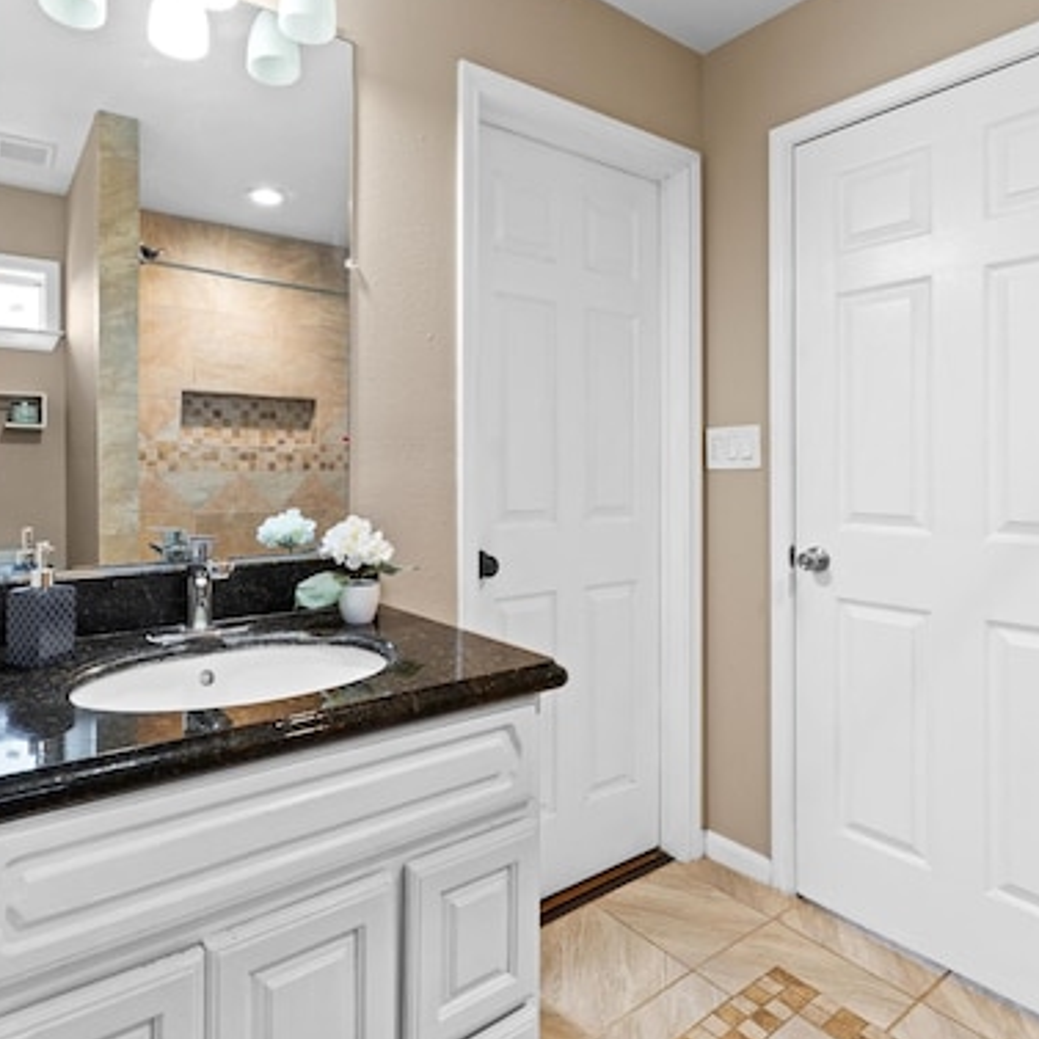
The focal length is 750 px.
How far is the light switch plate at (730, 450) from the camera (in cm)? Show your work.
Edges: (705, 447), (762, 447)
Actual span ≈ 16.9 cm
Apparent span = 762 - 705 = 57 px
Depth = focal length · actual span / apparent span = 750 · 16.9 / 57 = 222.4 cm
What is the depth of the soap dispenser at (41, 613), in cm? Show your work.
Edges: (42, 540), (41, 666)
Actual span ≈ 19.4 cm
Apparent span = √((42 - 41)² + (666 - 540)²) = 126 px
Depth = focal length · actual span / apparent span = 750 · 19.4 / 126 = 115.5 cm
